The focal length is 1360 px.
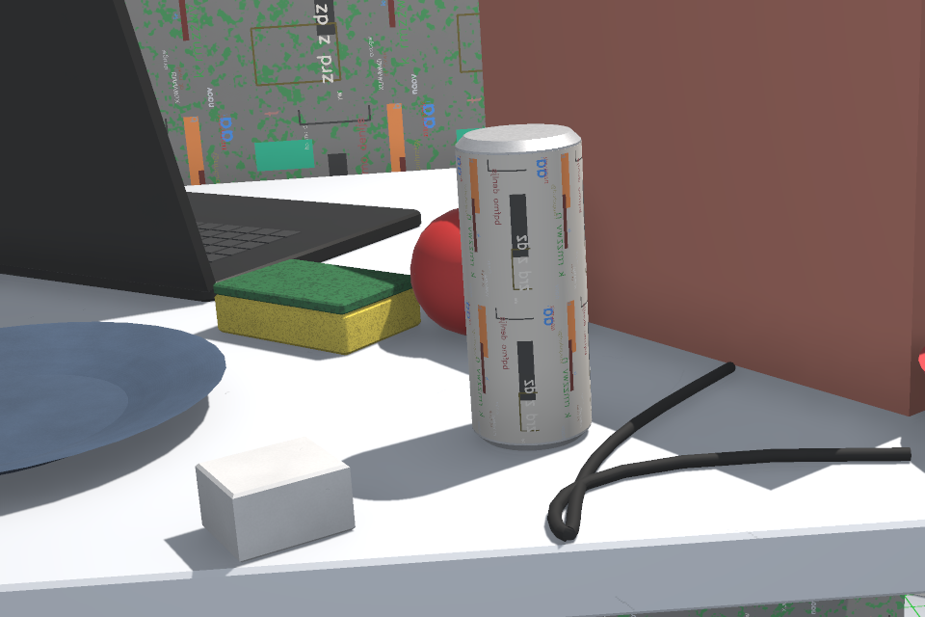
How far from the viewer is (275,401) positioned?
2.185ft

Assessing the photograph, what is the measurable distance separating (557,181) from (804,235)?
0.139 m

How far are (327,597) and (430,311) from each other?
0.263 meters

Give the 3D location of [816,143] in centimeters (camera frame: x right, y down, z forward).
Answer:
(15.8, -7.4, 60.5)

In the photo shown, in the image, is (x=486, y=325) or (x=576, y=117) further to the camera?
(x=576, y=117)

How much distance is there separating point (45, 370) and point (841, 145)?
0.420m

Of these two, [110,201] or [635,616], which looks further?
[635,616]

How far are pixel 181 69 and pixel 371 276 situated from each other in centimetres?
54.3

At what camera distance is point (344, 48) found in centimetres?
123.9

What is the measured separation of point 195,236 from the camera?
83.4 centimetres

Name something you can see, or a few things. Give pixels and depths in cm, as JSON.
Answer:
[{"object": "sponge", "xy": [317, 306], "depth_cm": 73.2}, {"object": "can", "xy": [525, 284], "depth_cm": 56.0}]

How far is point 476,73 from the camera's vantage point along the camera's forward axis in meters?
1.249

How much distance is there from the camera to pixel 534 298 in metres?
0.561

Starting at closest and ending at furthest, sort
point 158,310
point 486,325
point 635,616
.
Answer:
point 486,325
point 158,310
point 635,616

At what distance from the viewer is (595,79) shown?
2.349 ft

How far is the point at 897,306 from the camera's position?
0.588m

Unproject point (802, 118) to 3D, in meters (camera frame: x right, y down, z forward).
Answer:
(0.152, -0.085, 0.609)

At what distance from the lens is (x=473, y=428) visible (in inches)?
23.60
